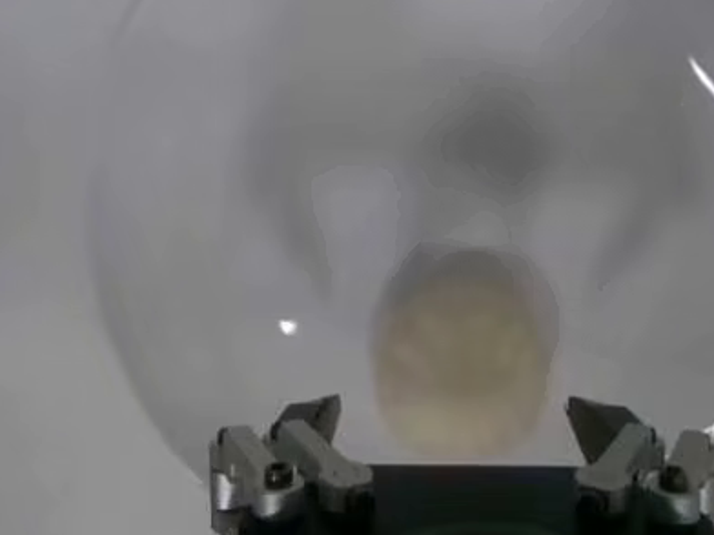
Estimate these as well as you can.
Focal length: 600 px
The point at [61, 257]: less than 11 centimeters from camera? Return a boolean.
false
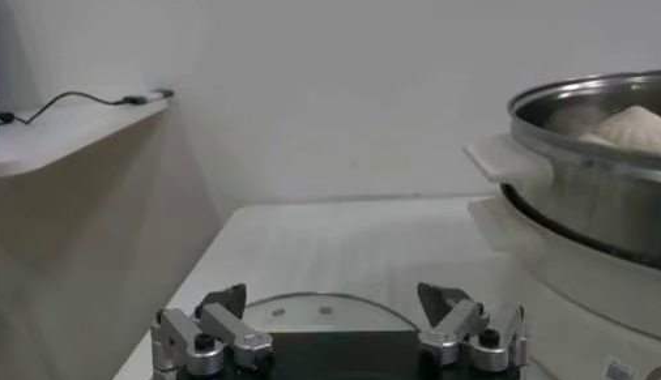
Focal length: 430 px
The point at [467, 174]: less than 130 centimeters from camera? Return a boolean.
true
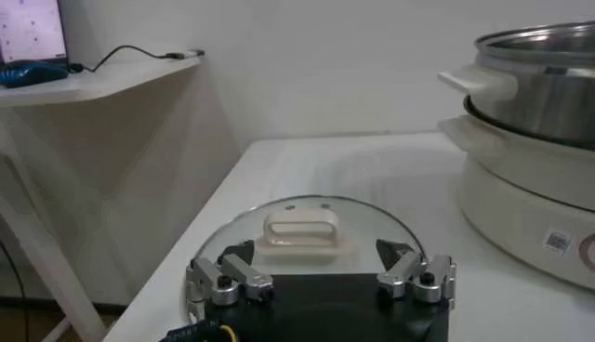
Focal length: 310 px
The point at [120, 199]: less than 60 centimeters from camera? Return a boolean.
false
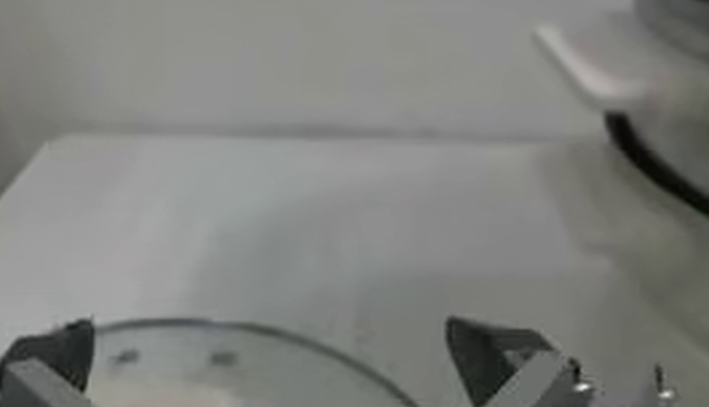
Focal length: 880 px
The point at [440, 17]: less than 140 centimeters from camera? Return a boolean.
true
